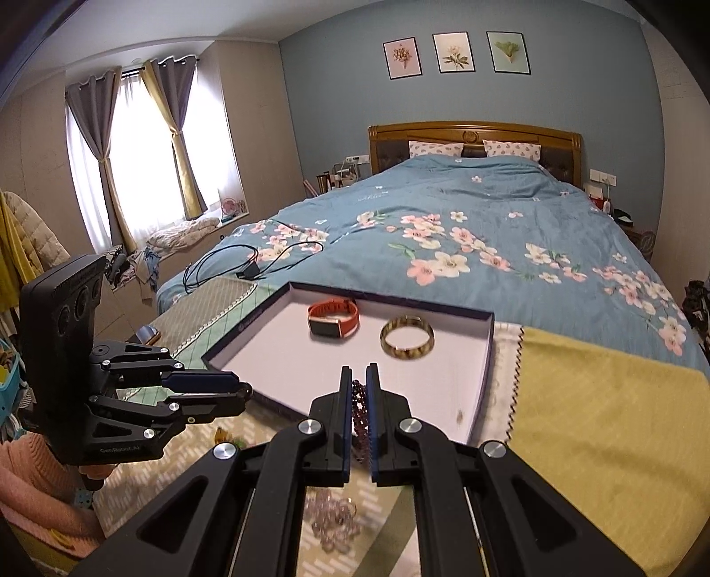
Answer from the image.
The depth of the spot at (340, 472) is 64mm.
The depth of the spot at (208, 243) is 2054mm.
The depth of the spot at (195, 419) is 140mm.
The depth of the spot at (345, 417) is 84mm.
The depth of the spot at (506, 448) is 63mm.
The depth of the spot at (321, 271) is 616mm.
